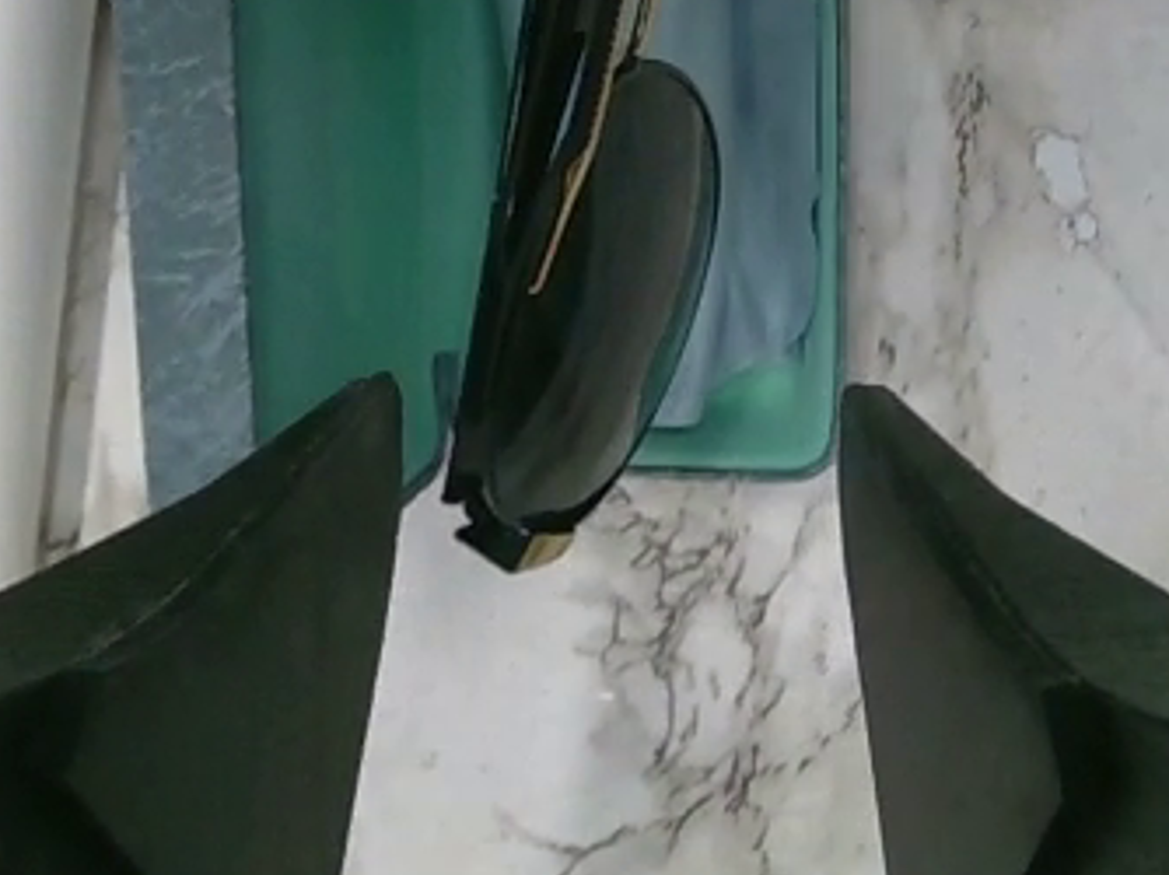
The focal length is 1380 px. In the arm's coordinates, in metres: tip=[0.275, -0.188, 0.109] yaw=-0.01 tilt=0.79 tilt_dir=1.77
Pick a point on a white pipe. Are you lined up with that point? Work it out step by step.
White pipe: pixel (5, 138)
Where the gripper would land if lowered vertically: (649, 389)
Offset right in the picture ≈ -0.123 m
Offset up in the picture ≈ 0.029 m
Picture right, in the arm's axes = (cos(yaw), sin(yaw)) = (cos(-0.01), sin(-0.01)) = (1.000, -0.010)
Picture up, in the arm's axes = (-sin(yaw), cos(yaw)) = (0.010, 1.000)
Move = offset right × picture right + offset up × picture up = -0.123 × (1.000, -0.010) + 0.029 × (0.010, 1.000) = (-0.123, 0.030) m
New position = tip + move = (0.275, -0.188) + (-0.123, 0.030) = (0.152, -0.158) m
Length of the move = √((-0.123)² + 0.030²) = 0.127 m
Lined up (within 0.02 m)? 0.127 ≥ 0.02, so no
